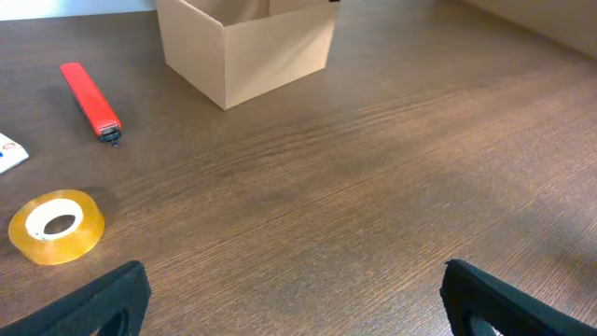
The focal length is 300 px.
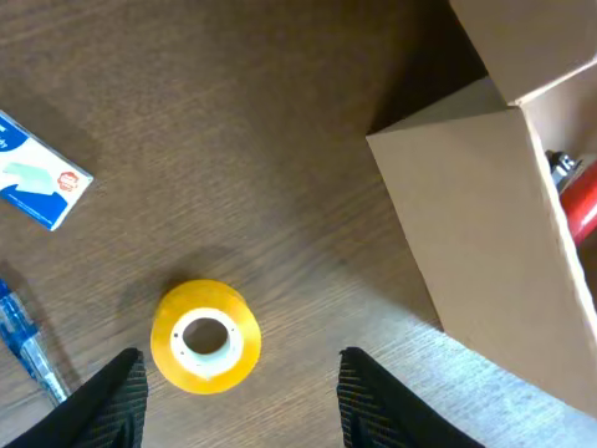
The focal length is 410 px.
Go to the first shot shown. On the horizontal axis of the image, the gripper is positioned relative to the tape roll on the right.
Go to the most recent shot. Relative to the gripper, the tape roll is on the left.
